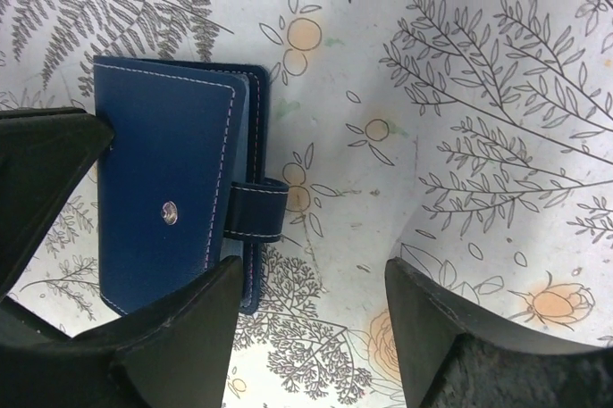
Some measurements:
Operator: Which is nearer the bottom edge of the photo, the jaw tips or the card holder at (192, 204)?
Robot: The jaw tips.
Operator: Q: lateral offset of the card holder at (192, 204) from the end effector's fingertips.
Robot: 4.4 cm to the left.
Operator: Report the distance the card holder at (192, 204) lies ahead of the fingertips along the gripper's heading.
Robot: ~1.2 cm.
